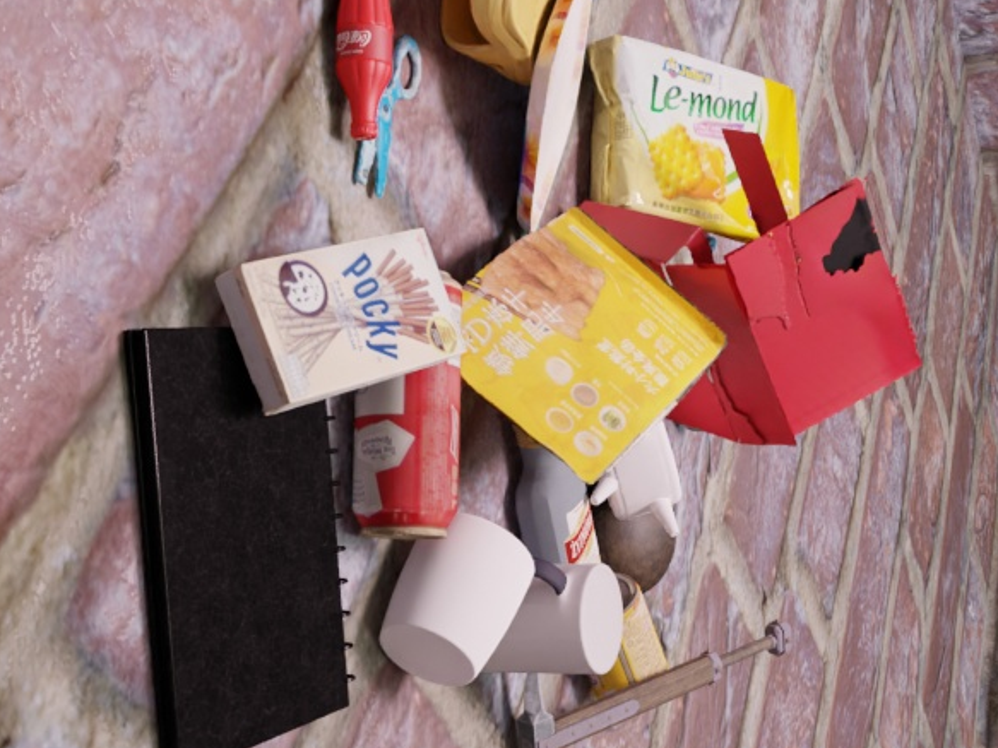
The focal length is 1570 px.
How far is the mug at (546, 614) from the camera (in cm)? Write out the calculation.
Endpoints: (497, 645), (621, 645)
True size ≈ 8.8 cm
Apparent size = 621 − 497 = 124 px
Distance = focal length × true size ÷ apparent size = 1570 × 8.8 ÷ 124 = 111.4 cm
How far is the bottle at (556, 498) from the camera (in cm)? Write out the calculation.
Endpoints: (526, 434), (546, 561)
True size ≈ 10.0 cm
Apparent size = √((546 − 526)² + (561 − 434)²) = 129 px
Distance = focal length × true size ÷ apparent size = 1570 × 10.0 ÷ 129 = 121.7 cm
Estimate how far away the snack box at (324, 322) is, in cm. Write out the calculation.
Endpoints: (237, 343), (446, 279)
True size ≈ 12.6 cm
Apparent size = √((446 − 237)² + (343 − 279)²) = 219 px
Distance = focal length × true size ÷ apparent size = 1570 × 12.6 ÷ 219 = 90.3 cm
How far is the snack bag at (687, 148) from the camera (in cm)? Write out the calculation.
Endpoints: (590, 146), (800, 146)
True size ≈ 19.0 cm
Apparent size = 800 − 590 = 210 px
Distance = focal length × true size ÷ apparent size = 1570 × 19.0 ÷ 210 = 142.0 cm
